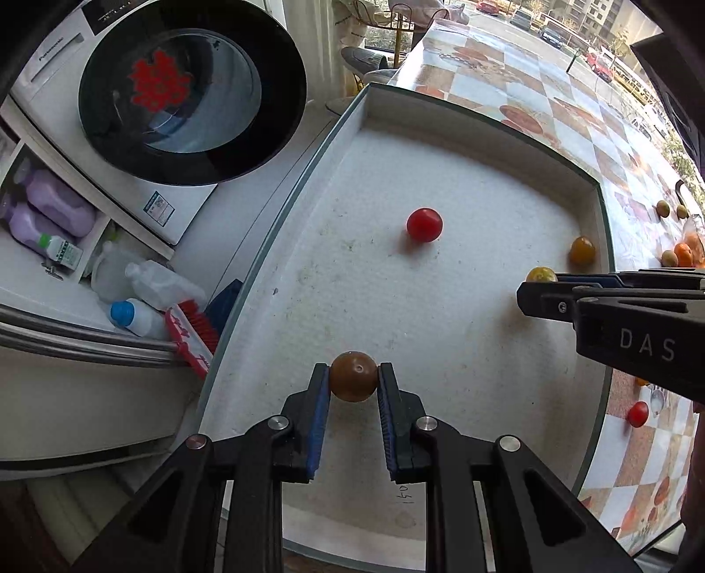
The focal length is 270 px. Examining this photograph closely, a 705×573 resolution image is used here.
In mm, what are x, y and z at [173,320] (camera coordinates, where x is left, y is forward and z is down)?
(395, 496, 41)

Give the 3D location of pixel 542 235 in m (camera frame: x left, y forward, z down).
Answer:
(-0.137, 0.160, -0.048)

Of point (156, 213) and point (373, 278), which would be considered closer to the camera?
point (373, 278)

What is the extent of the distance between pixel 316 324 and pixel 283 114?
0.463 meters

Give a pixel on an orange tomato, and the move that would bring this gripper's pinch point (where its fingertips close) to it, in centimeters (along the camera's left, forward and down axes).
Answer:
[581,250], offset (-16.5, 1.4, -7.2)

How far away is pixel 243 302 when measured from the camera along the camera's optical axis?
11.9cm

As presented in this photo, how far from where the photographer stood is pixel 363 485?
0.121 metres

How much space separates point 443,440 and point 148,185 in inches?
31.41

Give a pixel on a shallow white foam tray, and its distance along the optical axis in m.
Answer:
(441, 146), 0.180 m

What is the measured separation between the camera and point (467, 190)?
16.8 cm

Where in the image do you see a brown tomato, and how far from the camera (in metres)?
(354, 376), 0.111 metres

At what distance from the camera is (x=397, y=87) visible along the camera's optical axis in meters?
0.156

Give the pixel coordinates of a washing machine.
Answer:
(184, 88)

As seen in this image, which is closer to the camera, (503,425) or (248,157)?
(503,425)

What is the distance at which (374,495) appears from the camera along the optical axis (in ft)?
0.392

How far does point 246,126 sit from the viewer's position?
43.6 cm

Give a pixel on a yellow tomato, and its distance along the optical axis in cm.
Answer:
(540, 273), 12.9 cm

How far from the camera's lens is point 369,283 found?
0.492ft

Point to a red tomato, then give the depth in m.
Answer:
(424,225), 0.141 m

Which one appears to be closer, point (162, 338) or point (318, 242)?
point (318, 242)

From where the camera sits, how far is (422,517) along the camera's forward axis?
0.377 ft

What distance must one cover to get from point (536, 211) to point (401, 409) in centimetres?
18.1

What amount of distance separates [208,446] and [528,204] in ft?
0.763
